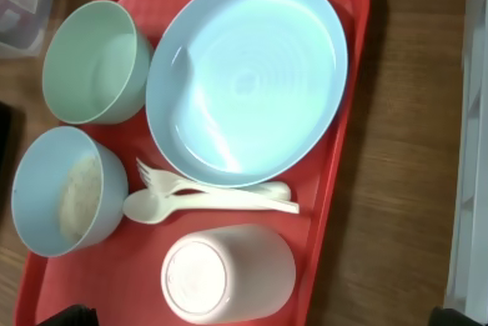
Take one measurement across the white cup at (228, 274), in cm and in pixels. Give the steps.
Physical span ≈ 5.9 cm
Edge pixels: (222, 228), (234, 321)
Apparent span = √((234 − 222)² + (321 − 228)²) = 94 px
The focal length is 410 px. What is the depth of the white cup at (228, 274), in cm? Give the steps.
Distance from the camera = focal length × physical span / apparent span = 410 × 5.9 / 94 = 25.7 cm
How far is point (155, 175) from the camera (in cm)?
35.6
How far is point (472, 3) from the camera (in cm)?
25.3
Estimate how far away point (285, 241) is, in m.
0.32
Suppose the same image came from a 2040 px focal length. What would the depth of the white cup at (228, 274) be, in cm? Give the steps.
Distance from the camera = focal length × physical span / apparent span = 2040 × 5.9 / 94 = 128.0 cm
